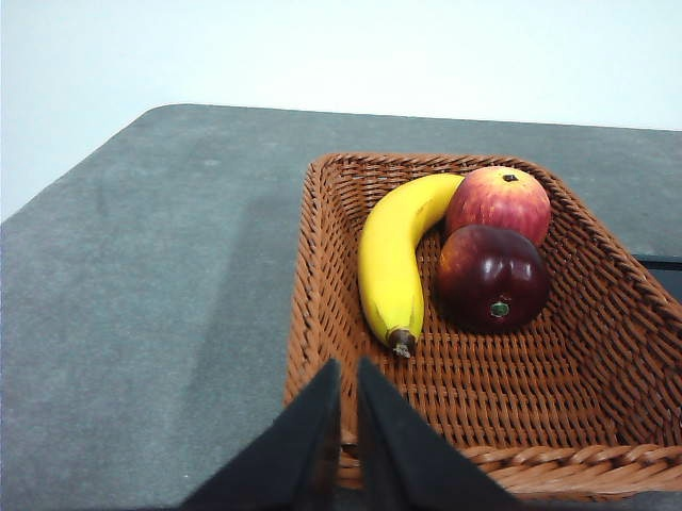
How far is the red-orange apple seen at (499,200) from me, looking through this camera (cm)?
Its depth is about 31.2cm.
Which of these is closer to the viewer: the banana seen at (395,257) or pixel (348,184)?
The banana seen at (395,257) is nearer the lens.
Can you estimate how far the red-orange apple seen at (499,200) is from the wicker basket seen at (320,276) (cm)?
Roughly 13.4cm.
